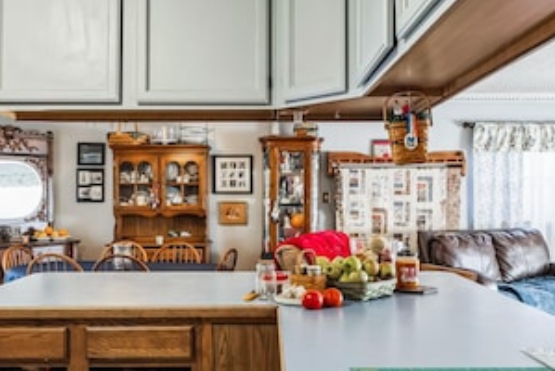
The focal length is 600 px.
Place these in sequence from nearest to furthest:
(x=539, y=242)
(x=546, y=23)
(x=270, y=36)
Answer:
(x=546, y=23), (x=270, y=36), (x=539, y=242)

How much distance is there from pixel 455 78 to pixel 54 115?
5.56 ft

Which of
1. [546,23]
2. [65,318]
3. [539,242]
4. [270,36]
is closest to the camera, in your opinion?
[546,23]

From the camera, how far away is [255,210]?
6.29 m

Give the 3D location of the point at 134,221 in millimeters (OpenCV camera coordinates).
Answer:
(-1495, 377, 6200)

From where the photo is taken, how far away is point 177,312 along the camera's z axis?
208cm

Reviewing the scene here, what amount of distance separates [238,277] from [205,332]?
2.14ft

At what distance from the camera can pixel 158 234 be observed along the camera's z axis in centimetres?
618

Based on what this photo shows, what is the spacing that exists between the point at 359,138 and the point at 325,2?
164 inches

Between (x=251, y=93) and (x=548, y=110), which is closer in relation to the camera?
(x=251, y=93)

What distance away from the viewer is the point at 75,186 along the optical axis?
6458mm

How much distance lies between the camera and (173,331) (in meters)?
2.09

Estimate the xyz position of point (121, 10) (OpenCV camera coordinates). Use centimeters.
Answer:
(-64, -72, 244)

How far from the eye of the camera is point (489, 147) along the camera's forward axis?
6418 millimetres

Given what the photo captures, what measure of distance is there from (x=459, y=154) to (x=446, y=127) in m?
0.43

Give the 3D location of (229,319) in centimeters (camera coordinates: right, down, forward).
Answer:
(-17, 48, 212)

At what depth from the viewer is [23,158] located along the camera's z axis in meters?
6.11

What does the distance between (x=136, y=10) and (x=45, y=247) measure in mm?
4069

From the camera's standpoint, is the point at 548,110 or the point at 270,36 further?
the point at 548,110

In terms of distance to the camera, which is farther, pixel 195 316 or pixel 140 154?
pixel 140 154

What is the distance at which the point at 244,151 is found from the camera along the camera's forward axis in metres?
6.30

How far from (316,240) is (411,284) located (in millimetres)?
410

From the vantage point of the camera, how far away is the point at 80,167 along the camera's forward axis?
6448 millimetres
